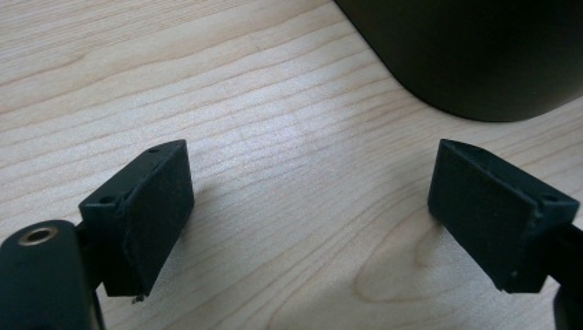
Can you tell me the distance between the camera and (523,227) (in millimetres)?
60

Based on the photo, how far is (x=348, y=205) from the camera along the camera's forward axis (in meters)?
0.100

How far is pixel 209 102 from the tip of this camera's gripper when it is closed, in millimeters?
50

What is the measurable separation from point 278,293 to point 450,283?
5.2cm

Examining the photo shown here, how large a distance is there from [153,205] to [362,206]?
0.064 meters

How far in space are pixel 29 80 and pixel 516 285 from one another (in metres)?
0.175

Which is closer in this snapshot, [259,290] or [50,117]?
[259,290]

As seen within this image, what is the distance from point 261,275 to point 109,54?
0.367 feet

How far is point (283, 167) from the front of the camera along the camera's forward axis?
0.106 m

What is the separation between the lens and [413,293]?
0.089 meters

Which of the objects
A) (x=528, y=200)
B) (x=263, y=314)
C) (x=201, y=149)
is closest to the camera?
(x=528, y=200)

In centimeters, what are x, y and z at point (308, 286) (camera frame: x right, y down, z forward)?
(0.5, 3.6, 9.0)

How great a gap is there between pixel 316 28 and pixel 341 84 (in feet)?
0.108

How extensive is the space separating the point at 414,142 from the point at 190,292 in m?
0.091

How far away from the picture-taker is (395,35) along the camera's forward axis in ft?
0.362

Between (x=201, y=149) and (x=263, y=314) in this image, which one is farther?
(x=201, y=149)

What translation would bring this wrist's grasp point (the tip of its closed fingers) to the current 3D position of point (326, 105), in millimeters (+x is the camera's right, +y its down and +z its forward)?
(4, -25, 5)

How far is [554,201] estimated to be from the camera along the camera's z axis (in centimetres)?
5.8

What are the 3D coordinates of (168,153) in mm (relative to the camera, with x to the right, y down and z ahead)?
(-33, -3, 79)

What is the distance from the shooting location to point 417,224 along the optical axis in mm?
98

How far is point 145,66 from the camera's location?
0.123 metres

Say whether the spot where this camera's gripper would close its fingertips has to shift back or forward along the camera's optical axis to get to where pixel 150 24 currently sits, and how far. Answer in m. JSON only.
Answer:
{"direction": "forward", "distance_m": 0.022}

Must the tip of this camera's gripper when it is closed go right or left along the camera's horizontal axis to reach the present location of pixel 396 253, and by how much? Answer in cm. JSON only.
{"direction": "right", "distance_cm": 2.3}

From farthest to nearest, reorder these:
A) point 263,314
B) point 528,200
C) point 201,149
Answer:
point 201,149, point 263,314, point 528,200

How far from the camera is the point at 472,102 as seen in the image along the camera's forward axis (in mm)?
105

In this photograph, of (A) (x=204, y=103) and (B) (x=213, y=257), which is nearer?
(B) (x=213, y=257)

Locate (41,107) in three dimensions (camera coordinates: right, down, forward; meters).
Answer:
(-0.097, -0.022, 0.115)
